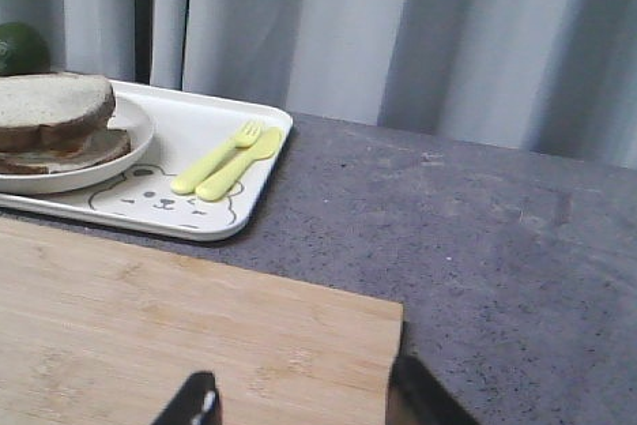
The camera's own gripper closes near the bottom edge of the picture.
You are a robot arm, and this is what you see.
Before grasping the wooden cutting board seen at 21,361, does the gripper need to go left? (yes/no)
yes
How far must the end effector move forward until its tips are level with the wooden cutting board seen at 21,361? Answer in inches. Number only.
8.0
